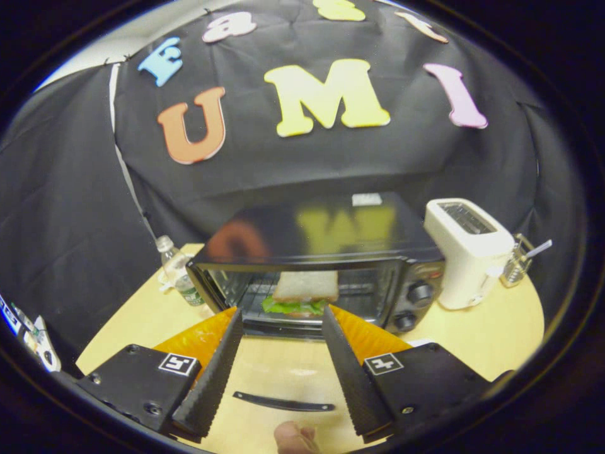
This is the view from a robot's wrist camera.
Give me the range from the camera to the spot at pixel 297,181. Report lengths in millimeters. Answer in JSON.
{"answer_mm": 626}
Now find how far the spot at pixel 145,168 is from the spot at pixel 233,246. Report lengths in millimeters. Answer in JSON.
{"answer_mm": 781}
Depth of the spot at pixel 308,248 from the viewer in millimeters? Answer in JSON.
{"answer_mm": 249}
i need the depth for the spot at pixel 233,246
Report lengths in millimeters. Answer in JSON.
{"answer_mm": 278}
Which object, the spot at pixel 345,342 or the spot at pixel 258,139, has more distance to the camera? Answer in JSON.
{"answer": "spot at pixel 258,139"}
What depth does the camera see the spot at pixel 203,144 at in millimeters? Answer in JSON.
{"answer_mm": 608}
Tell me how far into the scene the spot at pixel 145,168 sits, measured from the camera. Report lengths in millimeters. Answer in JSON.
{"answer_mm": 666}
